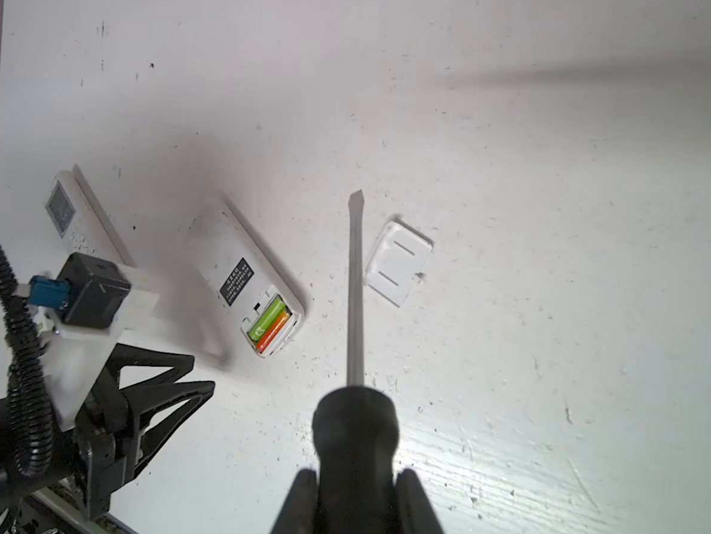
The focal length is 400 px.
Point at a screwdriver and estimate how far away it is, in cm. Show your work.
Pixel: (360, 457)
Edges: (317, 407), (394, 406)
Apparent span = √((394 - 317)² + (407 - 406)²) = 77 px
True span ≈ 1.6 cm
Depth = focal length · true span / apparent span = 400 · 1.6 / 77 = 8.3 cm
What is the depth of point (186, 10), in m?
0.381
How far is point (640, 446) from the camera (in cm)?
21.9
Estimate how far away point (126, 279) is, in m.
0.237
